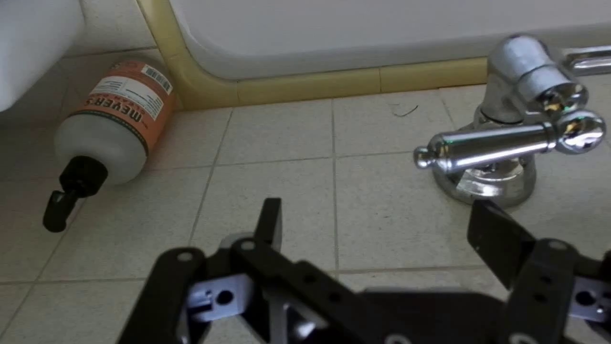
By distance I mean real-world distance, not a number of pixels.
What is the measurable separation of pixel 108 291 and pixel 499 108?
281mm

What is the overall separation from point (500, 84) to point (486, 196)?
0.264 ft

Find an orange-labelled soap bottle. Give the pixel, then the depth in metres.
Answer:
(121,110), 0.282 metres

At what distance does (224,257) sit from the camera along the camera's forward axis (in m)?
0.115

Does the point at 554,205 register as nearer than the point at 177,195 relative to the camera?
Yes

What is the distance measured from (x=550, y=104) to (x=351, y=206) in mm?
139

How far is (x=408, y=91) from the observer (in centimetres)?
36.1

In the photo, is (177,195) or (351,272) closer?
(351,272)

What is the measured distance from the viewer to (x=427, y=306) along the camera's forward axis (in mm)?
90

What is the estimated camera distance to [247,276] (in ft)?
0.351

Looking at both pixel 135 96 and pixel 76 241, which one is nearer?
pixel 76 241

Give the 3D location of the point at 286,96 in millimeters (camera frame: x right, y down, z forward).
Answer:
(-23, -83, 378)

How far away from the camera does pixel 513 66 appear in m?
0.195

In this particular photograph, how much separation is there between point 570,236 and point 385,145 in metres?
0.146

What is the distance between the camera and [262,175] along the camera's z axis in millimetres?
300

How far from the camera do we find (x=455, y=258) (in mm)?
226

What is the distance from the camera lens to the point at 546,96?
0.174 meters

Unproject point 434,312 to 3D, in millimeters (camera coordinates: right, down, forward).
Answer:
(32, 35, 88)
